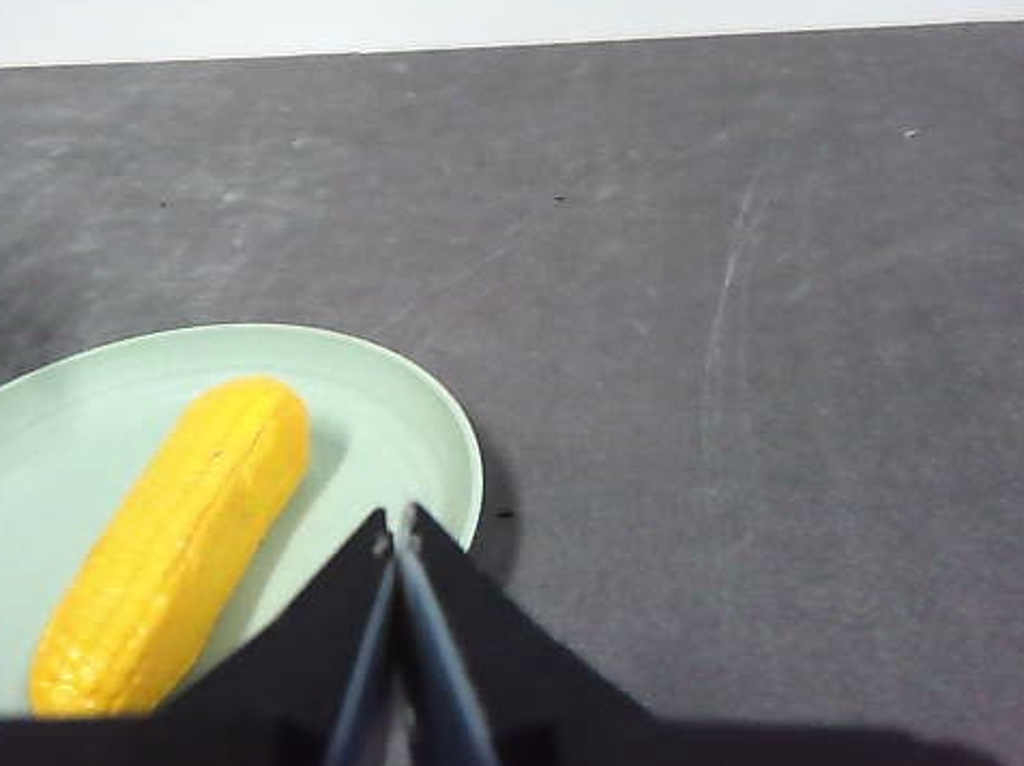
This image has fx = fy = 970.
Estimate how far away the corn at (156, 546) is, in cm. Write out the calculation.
Real size ≈ 4.0 cm
Opposite edges: (111, 519), (232, 593)
Size in the image = √((232 - 111)² + (593 - 519)²) = 142 px
Distance from the camera = focal length × real size / size in the image = 970 × 4.0 / 142 = 27.3 cm
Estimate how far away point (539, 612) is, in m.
0.28
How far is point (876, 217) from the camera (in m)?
0.45
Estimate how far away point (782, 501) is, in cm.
30.4
